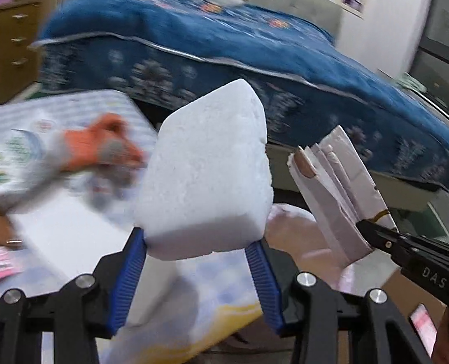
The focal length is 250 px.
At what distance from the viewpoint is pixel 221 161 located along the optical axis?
112 millimetres

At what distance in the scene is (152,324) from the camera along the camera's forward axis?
0.17m

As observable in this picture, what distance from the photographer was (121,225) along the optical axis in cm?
23.3

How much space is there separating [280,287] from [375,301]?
0.108ft

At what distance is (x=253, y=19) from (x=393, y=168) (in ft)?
5.17

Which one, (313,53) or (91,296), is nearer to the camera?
(91,296)

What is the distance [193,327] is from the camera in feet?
0.59

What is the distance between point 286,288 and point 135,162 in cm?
26.7

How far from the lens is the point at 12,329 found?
0.04 metres

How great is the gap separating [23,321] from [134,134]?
343 mm

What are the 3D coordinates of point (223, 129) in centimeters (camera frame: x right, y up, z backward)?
(0.0, 2.6, -12.5)

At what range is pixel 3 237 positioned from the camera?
16.3cm

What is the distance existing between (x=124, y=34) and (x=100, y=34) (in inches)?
2.33

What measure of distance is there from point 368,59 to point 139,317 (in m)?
3.10

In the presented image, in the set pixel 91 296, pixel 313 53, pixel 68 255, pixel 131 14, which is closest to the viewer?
pixel 91 296

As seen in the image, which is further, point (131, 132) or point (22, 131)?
point (131, 132)

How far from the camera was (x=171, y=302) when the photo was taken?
190 mm

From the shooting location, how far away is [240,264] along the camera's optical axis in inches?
9.50

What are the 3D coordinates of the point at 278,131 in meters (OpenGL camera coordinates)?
(0.148, 0.135, -0.670)

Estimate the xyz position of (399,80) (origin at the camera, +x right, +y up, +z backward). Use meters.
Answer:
(1.692, 0.922, -1.844)

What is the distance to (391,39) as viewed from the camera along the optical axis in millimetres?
1872

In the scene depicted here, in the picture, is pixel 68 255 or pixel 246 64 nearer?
pixel 68 255

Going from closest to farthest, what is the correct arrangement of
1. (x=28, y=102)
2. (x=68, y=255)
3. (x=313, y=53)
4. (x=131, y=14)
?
(x=68, y=255)
(x=28, y=102)
(x=131, y=14)
(x=313, y=53)
